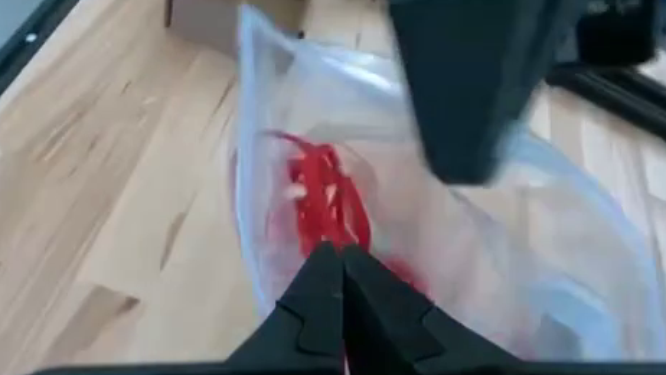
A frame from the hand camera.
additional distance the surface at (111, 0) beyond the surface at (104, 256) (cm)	9
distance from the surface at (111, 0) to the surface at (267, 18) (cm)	13
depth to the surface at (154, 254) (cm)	28
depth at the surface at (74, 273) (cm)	26
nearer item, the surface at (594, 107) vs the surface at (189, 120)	surface at (189, 120)
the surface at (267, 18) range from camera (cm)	41
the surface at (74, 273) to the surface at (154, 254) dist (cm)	5
